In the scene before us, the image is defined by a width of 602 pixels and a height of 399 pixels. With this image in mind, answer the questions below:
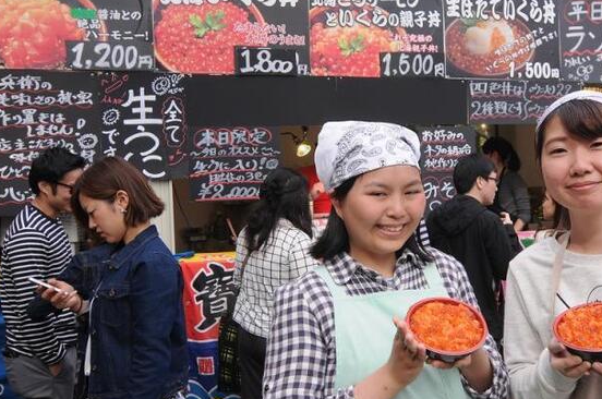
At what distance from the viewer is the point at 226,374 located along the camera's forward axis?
5.10 meters

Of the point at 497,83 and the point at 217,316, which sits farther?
the point at 497,83

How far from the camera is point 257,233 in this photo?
4.69m

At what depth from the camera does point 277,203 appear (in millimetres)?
4684

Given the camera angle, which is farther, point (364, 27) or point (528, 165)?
point (528, 165)

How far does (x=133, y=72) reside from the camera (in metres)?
6.62

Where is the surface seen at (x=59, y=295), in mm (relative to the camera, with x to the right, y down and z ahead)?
(-1208, 483, 3833)

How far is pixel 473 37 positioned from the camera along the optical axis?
777cm

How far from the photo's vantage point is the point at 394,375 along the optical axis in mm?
1718

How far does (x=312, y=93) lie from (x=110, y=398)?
4441mm

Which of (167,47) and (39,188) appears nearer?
(39,188)

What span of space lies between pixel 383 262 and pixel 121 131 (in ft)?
16.3

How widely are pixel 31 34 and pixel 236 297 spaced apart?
2966 mm

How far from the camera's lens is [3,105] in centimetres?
623

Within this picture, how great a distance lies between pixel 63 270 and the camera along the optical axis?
431 centimetres

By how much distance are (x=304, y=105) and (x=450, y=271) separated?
5.20 m

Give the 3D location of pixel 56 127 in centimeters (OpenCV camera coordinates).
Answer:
(-206, -62, 639)

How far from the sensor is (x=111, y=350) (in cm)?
338

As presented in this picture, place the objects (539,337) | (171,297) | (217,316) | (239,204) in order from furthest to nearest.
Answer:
(239,204)
(217,316)
(171,297)
(539,337)

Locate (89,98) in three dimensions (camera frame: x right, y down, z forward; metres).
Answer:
(-1.82, -0.88, 6.50)

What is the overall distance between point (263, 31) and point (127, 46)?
4.24 feet

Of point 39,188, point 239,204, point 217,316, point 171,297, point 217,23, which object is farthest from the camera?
point 239,204

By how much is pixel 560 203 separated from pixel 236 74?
5312 mm
